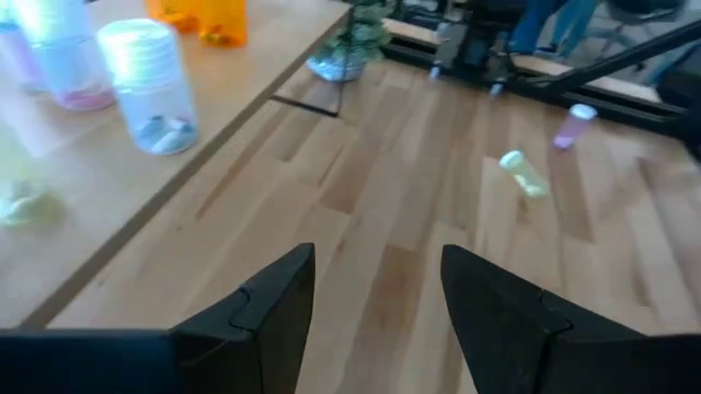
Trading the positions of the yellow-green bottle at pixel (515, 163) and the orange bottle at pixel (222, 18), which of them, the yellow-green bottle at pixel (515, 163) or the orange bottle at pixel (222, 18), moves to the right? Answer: the orange bottle
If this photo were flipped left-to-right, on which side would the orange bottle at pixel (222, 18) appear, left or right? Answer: right
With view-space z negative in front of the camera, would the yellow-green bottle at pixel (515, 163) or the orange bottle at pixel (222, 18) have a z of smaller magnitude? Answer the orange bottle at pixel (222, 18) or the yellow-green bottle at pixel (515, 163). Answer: the orange bottle
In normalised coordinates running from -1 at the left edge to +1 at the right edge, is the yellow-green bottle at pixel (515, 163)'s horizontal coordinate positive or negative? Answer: positive
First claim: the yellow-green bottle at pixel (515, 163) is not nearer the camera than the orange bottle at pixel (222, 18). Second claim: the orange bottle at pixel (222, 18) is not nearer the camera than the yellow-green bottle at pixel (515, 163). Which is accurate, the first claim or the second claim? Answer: the first claim
